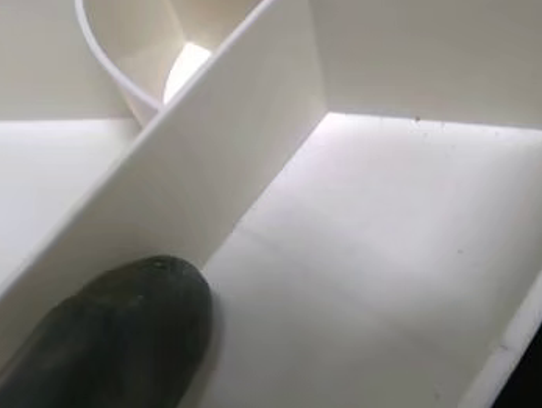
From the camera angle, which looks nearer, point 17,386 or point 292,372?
point 17,386

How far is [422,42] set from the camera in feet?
0.37

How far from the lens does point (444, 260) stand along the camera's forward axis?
106 millimetres

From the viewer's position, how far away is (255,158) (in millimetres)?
117

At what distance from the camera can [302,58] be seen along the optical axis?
0.12 meters

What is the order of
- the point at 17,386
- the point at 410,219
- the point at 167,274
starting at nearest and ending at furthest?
the point at 17,386
the point at 167,274
the point at 410,219

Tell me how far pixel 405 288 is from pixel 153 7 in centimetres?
7.4

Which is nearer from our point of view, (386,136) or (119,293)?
(119,293)

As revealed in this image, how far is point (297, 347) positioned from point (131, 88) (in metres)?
0.05

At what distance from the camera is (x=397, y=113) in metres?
0.12

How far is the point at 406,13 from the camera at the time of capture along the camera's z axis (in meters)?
0.11

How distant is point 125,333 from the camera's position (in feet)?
0.25

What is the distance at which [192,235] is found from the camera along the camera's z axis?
0.362 feet

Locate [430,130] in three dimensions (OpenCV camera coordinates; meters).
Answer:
(0.031, -0.014, 0.121)

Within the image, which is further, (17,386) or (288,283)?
(288,283)

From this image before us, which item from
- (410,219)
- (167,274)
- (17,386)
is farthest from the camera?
(410,219)

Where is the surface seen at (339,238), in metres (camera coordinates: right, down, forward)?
(0.013, 0.006, 0.113)

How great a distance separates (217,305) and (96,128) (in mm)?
51

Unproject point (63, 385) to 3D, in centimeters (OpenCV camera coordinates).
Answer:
(-2.0, 1.8, 6.4)

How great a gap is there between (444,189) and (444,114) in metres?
0.02

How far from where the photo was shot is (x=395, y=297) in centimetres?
10.5

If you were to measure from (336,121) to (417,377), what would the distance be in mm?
55

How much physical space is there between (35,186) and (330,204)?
0.201ft
